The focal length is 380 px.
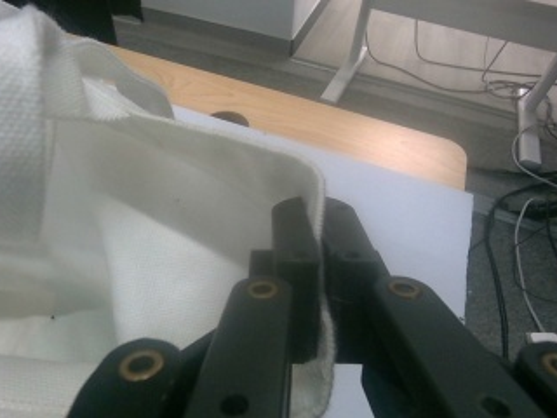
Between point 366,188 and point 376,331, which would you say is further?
point 366,188

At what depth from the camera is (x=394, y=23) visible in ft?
6.396

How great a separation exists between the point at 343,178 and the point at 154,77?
270 millimetres

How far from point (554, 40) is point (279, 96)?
4.670 ft

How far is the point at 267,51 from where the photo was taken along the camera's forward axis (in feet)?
5.640

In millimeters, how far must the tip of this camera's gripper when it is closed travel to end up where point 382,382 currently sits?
51

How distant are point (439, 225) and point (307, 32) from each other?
174.7 cm

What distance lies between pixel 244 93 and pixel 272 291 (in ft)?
1.329

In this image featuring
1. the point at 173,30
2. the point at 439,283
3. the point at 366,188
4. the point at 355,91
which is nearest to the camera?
the point at 439,283

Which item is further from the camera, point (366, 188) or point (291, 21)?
point (291, 21)

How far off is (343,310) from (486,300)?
112.7 centimetres

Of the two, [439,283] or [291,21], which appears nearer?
[439,283]

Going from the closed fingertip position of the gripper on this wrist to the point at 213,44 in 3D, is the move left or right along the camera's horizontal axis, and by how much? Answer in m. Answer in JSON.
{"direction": "left", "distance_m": 0.309}

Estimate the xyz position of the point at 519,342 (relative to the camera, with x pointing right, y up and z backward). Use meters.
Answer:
(0.616, -0.340, -0.963)

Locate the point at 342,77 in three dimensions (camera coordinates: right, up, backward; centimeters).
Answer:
(26.4, 54.6, -157.1)

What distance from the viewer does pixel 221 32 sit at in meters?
1.716

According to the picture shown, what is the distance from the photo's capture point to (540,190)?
4.198 ft

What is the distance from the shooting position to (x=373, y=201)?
0.321 metres

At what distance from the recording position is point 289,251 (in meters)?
0.082

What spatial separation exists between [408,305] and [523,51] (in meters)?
2.233

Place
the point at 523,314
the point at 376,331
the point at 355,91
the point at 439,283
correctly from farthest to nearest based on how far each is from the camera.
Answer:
1. the point at 355,91
2. the point at 523,314
3. the point at 439,283
4. the point at 376,331

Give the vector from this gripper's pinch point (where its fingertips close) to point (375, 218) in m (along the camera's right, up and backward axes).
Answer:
(0.071, -0.001, -0.197)

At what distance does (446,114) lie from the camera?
1.507 m

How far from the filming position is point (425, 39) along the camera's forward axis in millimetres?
1870

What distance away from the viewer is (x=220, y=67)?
1.620m

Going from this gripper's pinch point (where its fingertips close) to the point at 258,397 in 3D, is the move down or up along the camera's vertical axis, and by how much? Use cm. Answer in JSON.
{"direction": "down", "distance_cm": 1.7}

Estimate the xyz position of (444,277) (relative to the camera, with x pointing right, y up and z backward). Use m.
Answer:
(0.121, -0.050, -0.276)
